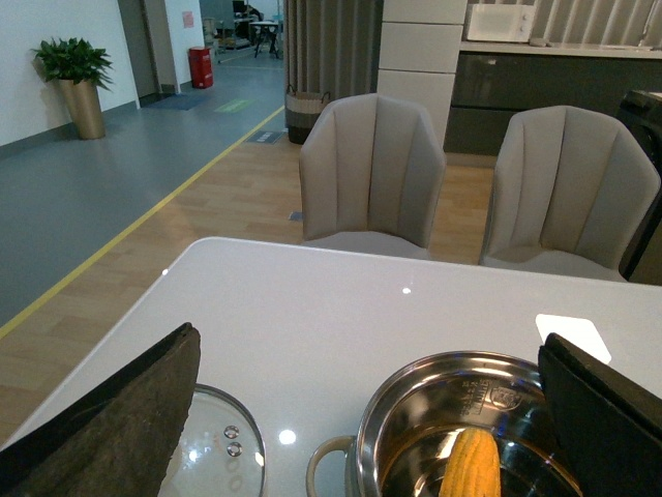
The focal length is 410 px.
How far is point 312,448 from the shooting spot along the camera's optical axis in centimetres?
46.6

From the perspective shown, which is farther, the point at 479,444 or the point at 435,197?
the point at 435,197

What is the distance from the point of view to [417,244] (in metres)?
1.444

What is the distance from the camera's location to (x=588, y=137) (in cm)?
126.0

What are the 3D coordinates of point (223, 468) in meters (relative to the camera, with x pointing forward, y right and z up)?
(0.443, -0.114, -0.231)

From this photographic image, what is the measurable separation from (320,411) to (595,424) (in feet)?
1.520

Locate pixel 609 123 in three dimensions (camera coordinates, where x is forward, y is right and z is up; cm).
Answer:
(124.1, 85.0, 39.7)

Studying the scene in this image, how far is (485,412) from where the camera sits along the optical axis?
15.64 inches

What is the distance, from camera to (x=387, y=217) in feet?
4.928

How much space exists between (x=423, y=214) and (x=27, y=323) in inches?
67.22

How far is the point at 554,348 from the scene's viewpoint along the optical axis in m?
0.095

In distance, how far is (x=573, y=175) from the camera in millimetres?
1303

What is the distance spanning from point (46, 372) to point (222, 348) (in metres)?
1.330

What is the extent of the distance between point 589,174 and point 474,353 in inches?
46.19

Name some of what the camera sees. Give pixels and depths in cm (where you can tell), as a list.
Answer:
- pot [414,405]: 37.3 cm
- glass lid [222,456]

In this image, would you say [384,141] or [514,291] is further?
[384,141]

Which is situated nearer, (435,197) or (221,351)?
(221,351)

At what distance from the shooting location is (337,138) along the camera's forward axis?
1394 millimetres
